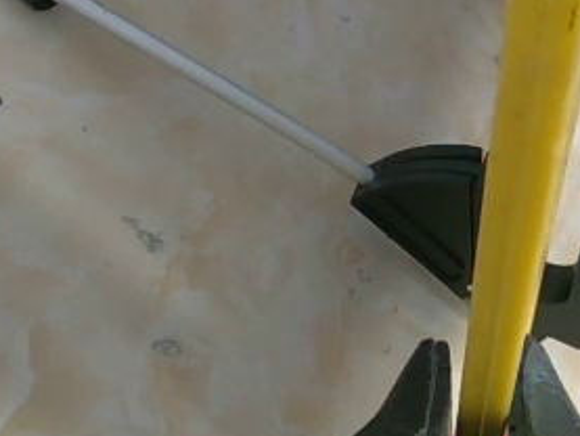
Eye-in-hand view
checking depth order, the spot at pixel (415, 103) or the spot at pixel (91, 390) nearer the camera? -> the spot at pixel (91, 390)
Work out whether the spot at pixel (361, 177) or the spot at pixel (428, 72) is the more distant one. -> the spot at pixel (428, 72)
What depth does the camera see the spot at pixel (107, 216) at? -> approx. 204 mm
